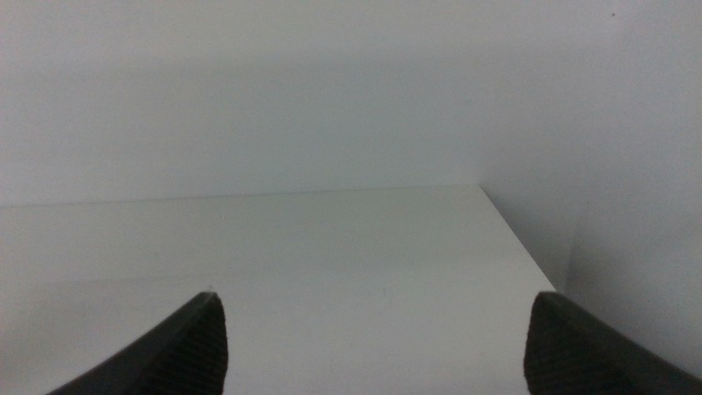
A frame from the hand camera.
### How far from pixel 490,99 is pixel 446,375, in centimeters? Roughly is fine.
roughly 39 cm

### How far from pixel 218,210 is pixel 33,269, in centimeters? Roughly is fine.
roughly 19 cm

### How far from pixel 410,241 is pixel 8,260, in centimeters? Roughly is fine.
roughly 41 cm

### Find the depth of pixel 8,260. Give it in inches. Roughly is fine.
roughly 19 in

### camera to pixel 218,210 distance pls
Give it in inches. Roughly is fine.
roughly 23 in

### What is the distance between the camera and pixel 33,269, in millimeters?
roughly 483 mm

